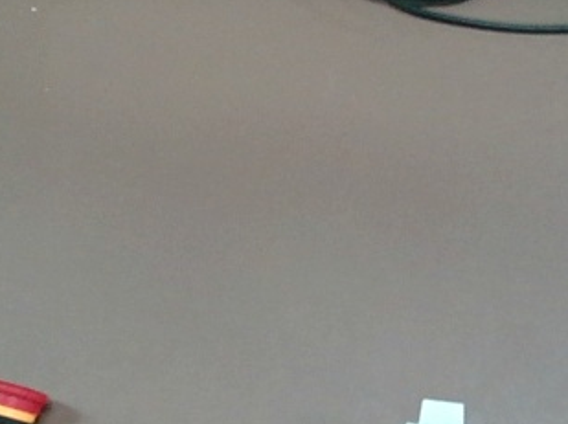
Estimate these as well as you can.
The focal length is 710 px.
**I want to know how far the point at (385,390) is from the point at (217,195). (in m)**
0.184 meters

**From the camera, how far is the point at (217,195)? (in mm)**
518 millimeters

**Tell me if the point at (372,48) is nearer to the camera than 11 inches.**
no

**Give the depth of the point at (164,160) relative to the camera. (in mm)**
538 millimeters

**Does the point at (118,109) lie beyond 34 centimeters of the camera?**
yes

